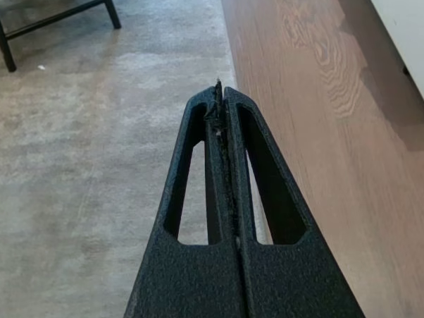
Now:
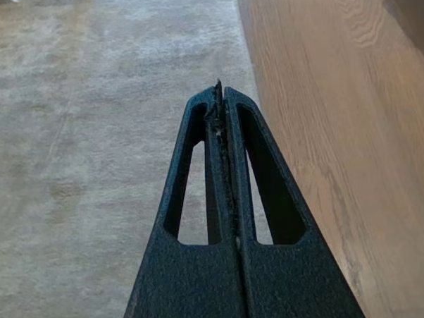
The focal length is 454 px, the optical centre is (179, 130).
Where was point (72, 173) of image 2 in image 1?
[99, 232]
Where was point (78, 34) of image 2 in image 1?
[98, 102]
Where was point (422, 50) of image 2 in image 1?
[391, 121]
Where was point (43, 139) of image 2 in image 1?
[73, 200]
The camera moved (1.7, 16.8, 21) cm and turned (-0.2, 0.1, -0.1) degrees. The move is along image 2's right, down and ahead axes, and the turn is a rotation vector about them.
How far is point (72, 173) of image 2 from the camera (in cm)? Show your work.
Same point in image 1: (99, 232)
Lens distortion: small
Corrected for the turn = (99, 232) rotated by (0.2, -0.1, 0.1) degrees = (98, 230)
Parallax in y = 230 − 173 = 57 px
Pixels from centre = 230 − 130 = 100 px
Depth = (focal length × move down − pixels from centre × move ahead) ÷ parallax = (454 × 16.8 − 100 × 21) ÷ 57 = (7627.2 − 2100) ÷ 57 = 5527.2 ÷ 57 = 97.0 cm
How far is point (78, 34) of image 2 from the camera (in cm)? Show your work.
Same point in image 1: (98, 102)
Lens distortion: small
Corrected for the turn = (98, 102) rotated by (0.2, -0.1, 0.1) degrees = (97, 100)
Parallax in y = 100 − 34 = 66 px
Pixels from centre = 100 − 130 = -30 px
Depth = (focal length × move down − pixels from centre × move ahead) ÷ parallax = (454 × 16.8 − (-30) × 21) ÷ 66 = (7627.2 − (-630)) ÷ 66 = 8257.2 ÷ 66 = 125.1 cm
